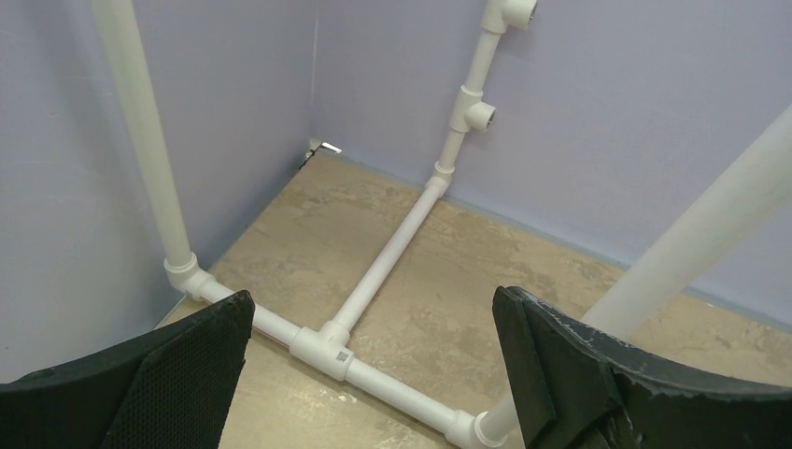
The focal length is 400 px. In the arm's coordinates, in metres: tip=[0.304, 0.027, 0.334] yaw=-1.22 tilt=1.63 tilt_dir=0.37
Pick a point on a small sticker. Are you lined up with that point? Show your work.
Small sticker: pixel (341, 354)
Going straight down, the gripper lands: below the image
Gap right in the image ≈ -0.002 m
Gap up in the image ≈ 0.121 m
Image right, in the arm's axes = (cos(yaw), sin(yaw)) = (cos(-1.22), sin(-1.22)) = (0.344, -0.939)
Image up, in the arm's axes = (-sin(yaw), cos(yaw)) = (0.939, 0.344)
Move = gap right × image right + gap up × image up = -0.002 × (0.344, -0.939) + 0.121 × (0.939, 0.344) = (0.113, 0.044) m
Target = tip + move = (0.304, 0.027) + (0.113, 0.044) = (0.417, 0.071) m
Length of the move = √(0.113² + 0.044²) = 0.121 m
Lined up (within 0.02 m)? 0.121 ≥ 0.02, so no
